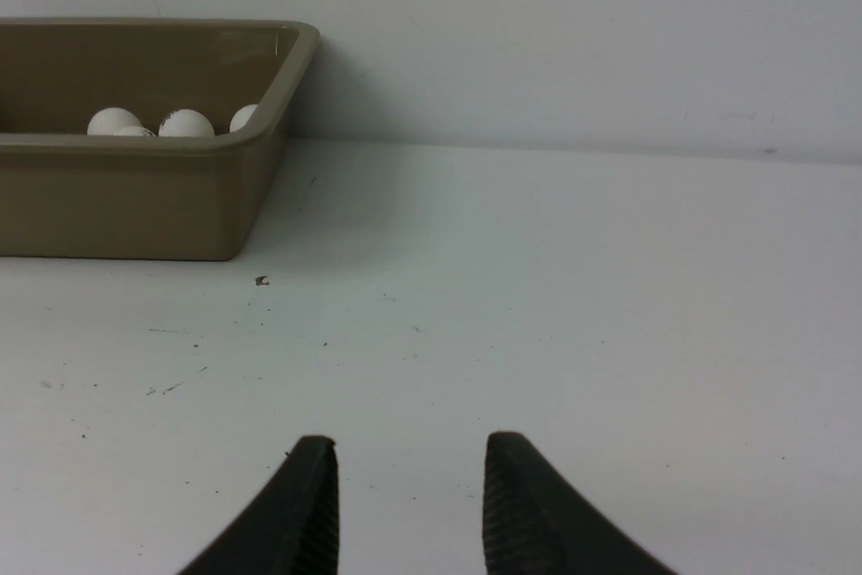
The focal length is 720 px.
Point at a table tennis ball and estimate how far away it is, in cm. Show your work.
Position in the image: (187, 124)
Endpoints: (162, 123), (210, 123)
Size in pixels = 210 - 162 = 48 px
Physical size ≈ 3.4 cm
Distance = focal length * physical size / size in pixels = 720 * 3.4 / 48 = 51.0 cm
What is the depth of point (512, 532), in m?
0.097
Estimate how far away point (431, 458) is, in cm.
31.2
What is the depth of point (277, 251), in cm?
45.4
